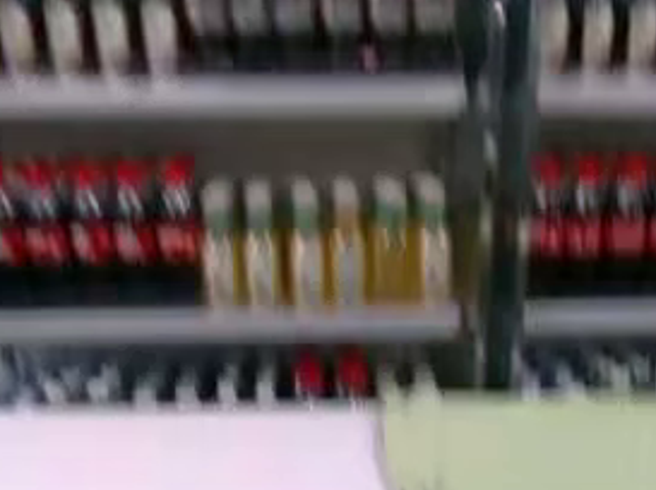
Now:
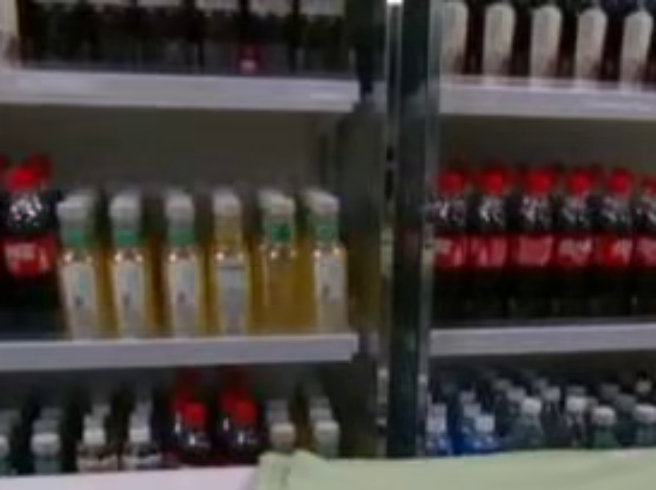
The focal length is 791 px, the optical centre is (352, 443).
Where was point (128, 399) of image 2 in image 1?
[256, 367]
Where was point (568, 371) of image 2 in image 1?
out of view
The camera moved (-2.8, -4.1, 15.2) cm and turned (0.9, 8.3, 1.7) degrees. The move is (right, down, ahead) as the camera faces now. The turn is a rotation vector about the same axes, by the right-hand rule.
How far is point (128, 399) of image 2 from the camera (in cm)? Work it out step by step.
Match in image 1: (256, 367)
Lens distortion: small
With the camera's turn undone = (256, 367) rotated by (-0.9, -8.3, -1.7) degrees = (135, 382)
Disparity in y = 382 - 399 = -17 px
Pixels from centre = 382 - 443 = -61 px
Depth = (focal length * move down - pixels from centre * move ahead) / disparity = (791 * (-4.1) - (-61) * 15.2) / (-17) = (-3243.1 - (-927.2)) / (-17) = -2315.9 / (-17) = 136.2 cm
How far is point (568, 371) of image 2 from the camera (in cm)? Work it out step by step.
Match in image 1: out of view, so can't triangulate
Depth by eye ≈ 155.6 cm
